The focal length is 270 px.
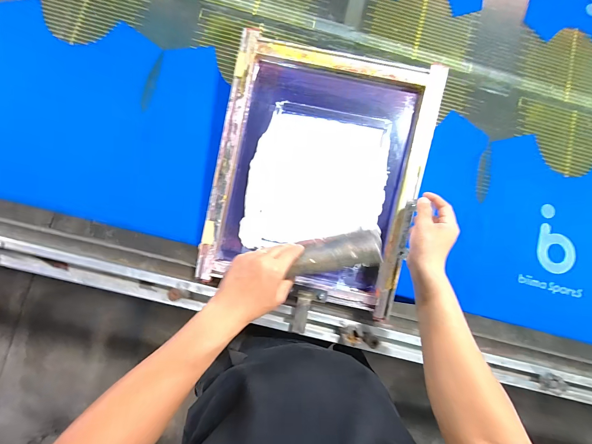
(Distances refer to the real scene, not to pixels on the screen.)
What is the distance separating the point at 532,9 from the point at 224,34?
77.6 cm

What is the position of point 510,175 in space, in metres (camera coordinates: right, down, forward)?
(0.535, -0.116, 0.685)

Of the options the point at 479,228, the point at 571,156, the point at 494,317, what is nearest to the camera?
the point at 571,156

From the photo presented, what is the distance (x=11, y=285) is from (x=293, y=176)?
148.1cm

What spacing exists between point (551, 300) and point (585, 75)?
672 mm

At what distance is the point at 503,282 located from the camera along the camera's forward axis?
106.9cm

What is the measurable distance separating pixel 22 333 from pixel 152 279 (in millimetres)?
1208

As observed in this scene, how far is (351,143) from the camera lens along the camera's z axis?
21.95 inches

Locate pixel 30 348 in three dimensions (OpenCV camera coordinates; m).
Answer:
(-1.177, 0.561, 1.214)

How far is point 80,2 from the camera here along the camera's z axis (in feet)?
2.079

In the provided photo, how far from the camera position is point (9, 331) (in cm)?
122.2

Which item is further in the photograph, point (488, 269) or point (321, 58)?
point (488, 269)

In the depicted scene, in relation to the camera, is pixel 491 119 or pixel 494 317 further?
pixel 494 317

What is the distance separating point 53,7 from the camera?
2.055ft

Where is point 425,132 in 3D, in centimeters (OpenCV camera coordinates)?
(24.8, -17.1, 52.4)

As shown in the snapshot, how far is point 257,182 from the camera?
56.7 centimetres

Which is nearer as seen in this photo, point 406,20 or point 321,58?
point 321,58

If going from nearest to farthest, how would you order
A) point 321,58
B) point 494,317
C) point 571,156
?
point 321,58
point 571,156
point 494,317

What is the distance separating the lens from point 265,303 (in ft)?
1.205

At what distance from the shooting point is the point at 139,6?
64.2 centimetres

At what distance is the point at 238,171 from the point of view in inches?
22.16

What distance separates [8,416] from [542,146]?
83.70 inches

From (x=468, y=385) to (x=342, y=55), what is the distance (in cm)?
58.0
